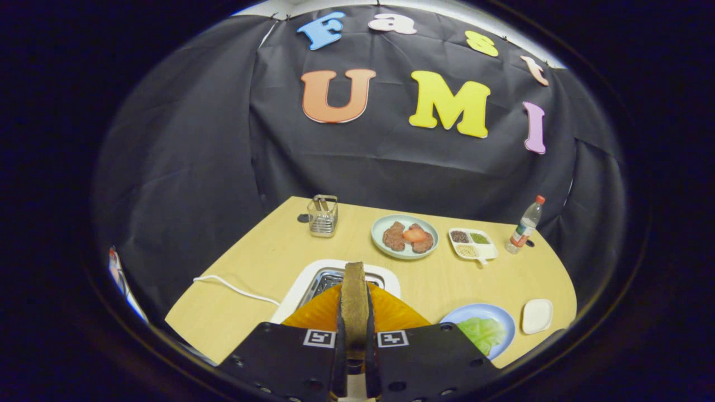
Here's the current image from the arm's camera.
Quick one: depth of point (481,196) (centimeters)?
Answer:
71.4 centimeters
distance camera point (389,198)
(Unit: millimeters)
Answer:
780 millimeters
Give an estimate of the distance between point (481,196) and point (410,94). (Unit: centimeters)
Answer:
60.9 centimeters
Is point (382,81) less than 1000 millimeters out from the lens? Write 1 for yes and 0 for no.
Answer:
1
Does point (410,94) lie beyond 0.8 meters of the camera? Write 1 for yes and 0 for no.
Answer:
0
